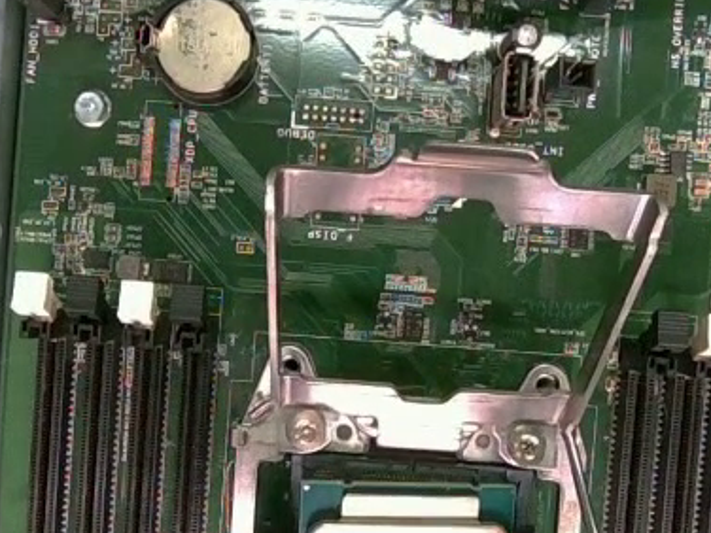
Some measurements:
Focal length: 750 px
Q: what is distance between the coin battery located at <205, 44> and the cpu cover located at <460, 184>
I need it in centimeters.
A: 7.4
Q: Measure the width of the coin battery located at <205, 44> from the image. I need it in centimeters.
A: 2.2
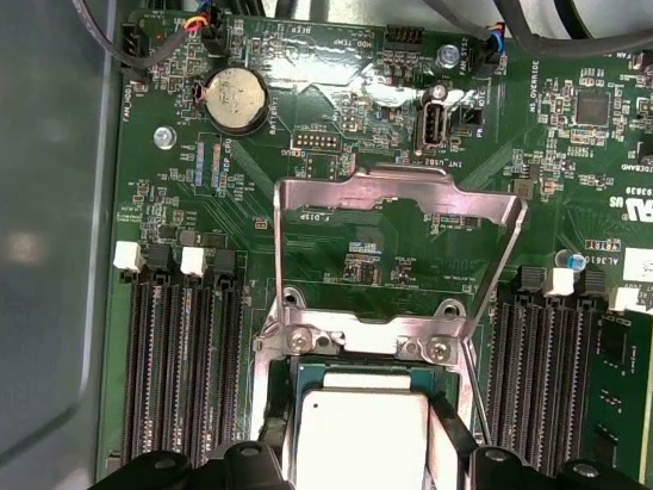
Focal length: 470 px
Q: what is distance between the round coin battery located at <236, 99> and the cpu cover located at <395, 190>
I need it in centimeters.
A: 7.4
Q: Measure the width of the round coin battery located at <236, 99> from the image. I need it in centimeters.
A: 2.2
